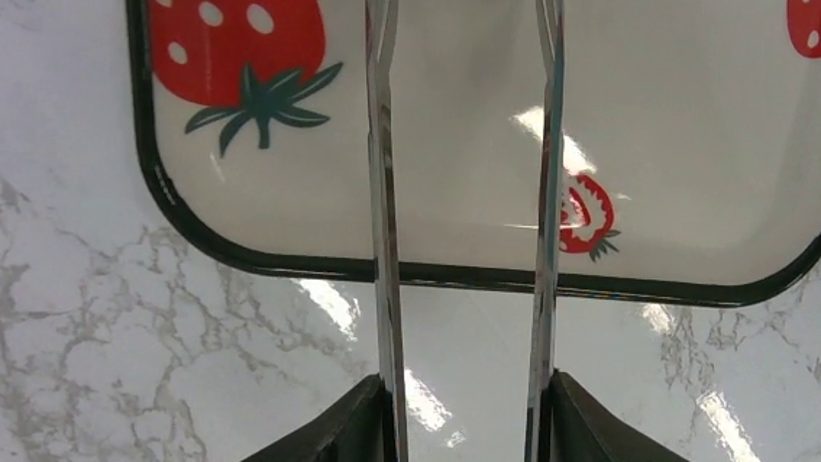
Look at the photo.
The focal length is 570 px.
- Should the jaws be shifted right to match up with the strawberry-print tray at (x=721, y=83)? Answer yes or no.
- yes
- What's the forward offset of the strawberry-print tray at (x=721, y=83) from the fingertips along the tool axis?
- 128 millimeters ahead.
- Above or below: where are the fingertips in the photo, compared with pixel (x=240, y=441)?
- In the photo, the fingertips are above pixel (x=240, y=441).
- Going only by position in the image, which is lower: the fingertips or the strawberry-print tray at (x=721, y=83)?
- In the image, the fingertips appear lower than the strawberry-print tray at (x=721, y=83).
